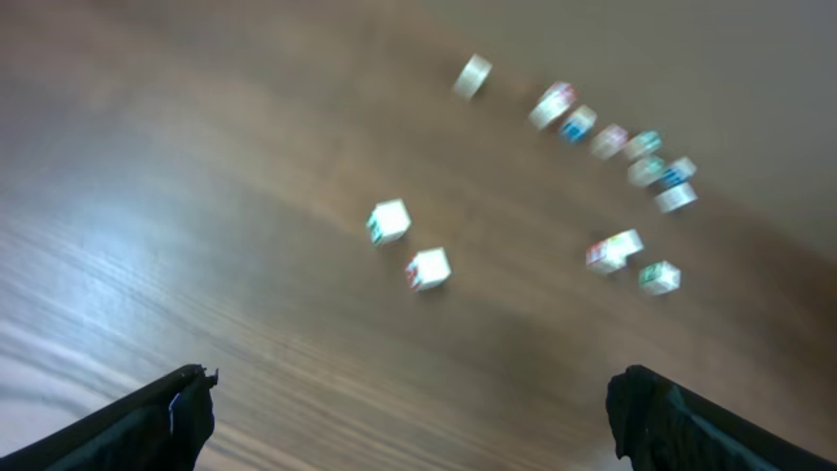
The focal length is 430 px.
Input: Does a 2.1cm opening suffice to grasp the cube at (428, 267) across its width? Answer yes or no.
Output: No.
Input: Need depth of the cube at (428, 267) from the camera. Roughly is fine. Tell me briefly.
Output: The cube at (428, 267) has a depth from the camera of 42cm.
